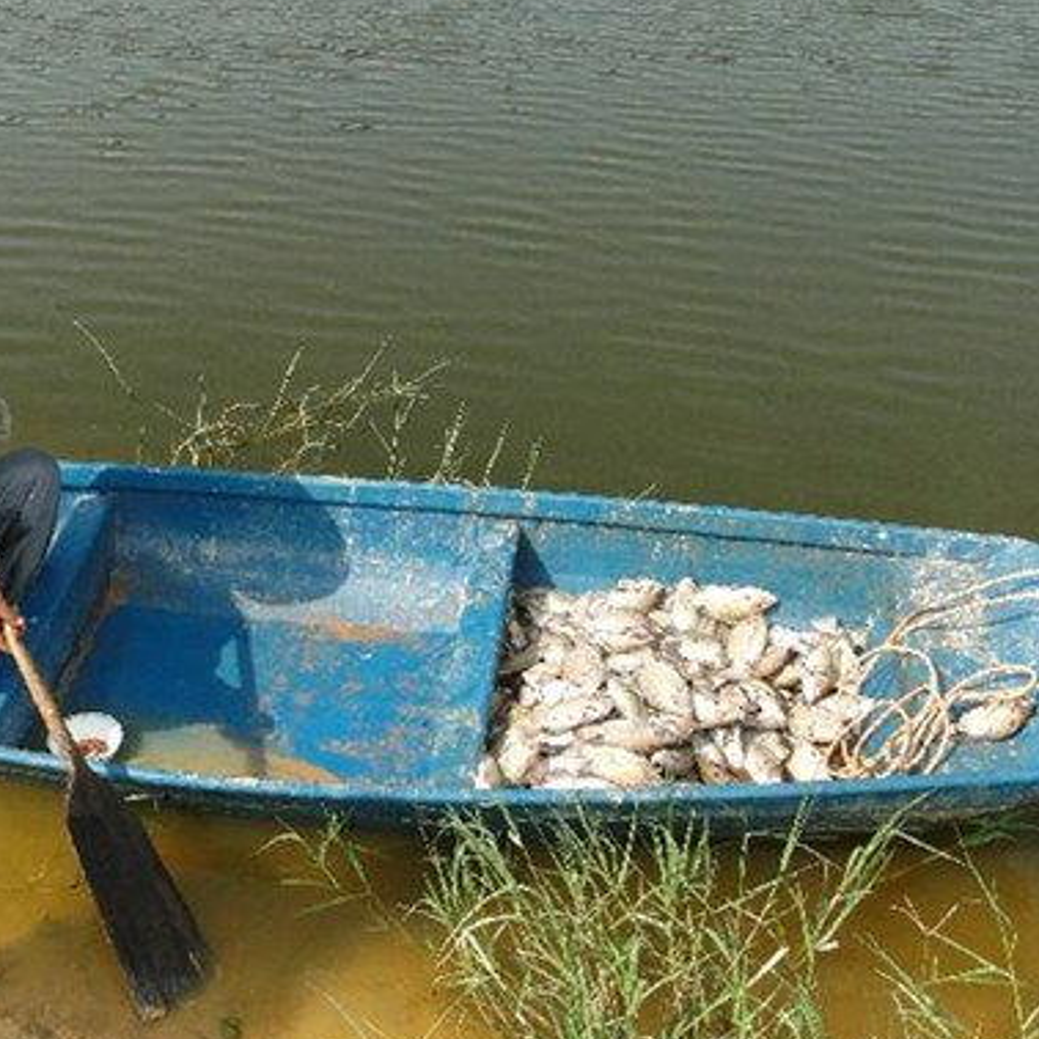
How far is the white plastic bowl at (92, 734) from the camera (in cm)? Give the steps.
Endpoints: (51, 744), (123, 744)
Real size ≈ 26.0 cm
Apparent size = 123 - 51 = 72 px
Focal length ≈ 1440 px
Depth = focal length · real size / apparent size = 1440 · 26.0 / 72 = 520.0 cm
